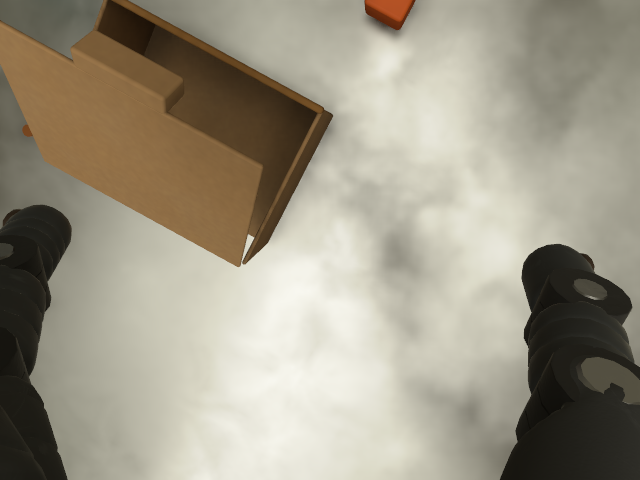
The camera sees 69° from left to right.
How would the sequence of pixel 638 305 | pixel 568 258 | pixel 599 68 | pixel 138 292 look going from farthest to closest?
pixel 138 292
pixel 638 305
pixel 599 68
pixel 568 258

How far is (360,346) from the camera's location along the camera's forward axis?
403 mm

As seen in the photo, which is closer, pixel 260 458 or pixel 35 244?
pixel 35 244

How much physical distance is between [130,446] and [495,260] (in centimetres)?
38.6

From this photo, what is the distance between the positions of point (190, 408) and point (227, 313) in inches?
4.15

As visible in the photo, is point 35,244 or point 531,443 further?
point 35,244

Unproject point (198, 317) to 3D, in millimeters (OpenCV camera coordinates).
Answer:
(-109, 70, 416)

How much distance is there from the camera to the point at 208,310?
41.3 cm

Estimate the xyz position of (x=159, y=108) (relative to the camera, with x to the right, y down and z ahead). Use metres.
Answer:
(-0.075, -0.062, 0.217)

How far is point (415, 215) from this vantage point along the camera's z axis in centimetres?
37.3

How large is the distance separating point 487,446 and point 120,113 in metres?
0.392

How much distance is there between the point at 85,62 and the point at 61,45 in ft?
0.687

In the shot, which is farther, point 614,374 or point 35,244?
point 35,244

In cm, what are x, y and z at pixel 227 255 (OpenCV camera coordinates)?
(-6.3, 1.1, 31.3)

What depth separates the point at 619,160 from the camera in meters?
0.346

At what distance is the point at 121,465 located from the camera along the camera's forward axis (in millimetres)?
460

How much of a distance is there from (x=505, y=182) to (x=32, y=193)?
403mm

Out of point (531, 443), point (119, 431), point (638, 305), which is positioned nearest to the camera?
point (531, 443)

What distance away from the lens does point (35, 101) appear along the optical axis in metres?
0.262

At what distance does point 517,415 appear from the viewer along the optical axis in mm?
399

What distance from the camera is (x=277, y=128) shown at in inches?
14.51

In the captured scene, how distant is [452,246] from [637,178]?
144 millimetres

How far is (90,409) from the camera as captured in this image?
45.1 centimetres
